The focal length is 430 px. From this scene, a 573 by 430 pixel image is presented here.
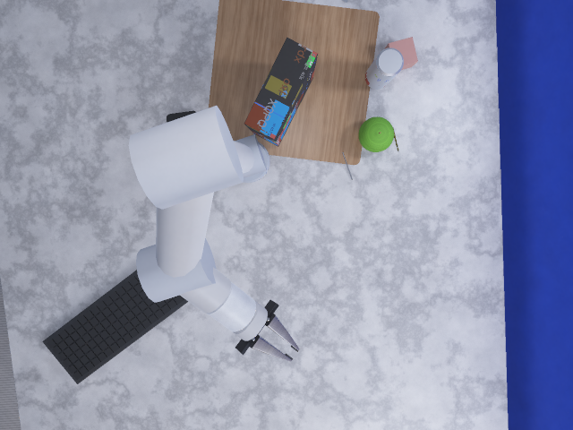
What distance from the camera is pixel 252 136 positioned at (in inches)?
31.93

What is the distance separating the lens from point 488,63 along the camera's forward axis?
0.947 meters

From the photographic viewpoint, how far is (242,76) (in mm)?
957

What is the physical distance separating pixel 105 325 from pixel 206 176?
77.8 centimetres

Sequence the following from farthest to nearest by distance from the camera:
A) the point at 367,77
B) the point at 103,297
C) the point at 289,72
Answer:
the point at 103,297
the point at 367,77
the point at 289,72

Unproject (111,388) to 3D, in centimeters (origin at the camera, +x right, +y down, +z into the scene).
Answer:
(-41.7, 41.3, 102.9)

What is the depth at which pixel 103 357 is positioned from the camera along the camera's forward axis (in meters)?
1.005

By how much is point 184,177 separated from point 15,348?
0.930 meters

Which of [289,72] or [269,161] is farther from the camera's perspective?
[269,161]

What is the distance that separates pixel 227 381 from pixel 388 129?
2.235 ft

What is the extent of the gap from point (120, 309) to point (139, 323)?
0.178 feet

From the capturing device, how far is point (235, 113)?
0.965 meters

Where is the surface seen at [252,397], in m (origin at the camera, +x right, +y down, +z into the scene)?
(-0.082, 0.432, 1.026)

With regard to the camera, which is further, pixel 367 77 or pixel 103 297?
pixel 103 297

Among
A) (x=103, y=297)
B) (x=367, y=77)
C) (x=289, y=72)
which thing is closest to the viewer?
(x=289, y=72)

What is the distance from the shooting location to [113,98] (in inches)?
38.07

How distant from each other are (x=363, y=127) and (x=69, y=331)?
0.809 metres

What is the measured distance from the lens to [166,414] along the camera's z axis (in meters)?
1.033

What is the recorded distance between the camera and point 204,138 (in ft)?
1.171

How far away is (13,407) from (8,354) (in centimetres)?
24.1

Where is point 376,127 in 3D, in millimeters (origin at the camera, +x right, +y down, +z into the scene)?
(187, -181, 896)

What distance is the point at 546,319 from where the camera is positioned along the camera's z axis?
0.912 m

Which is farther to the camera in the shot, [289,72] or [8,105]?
[8,105]
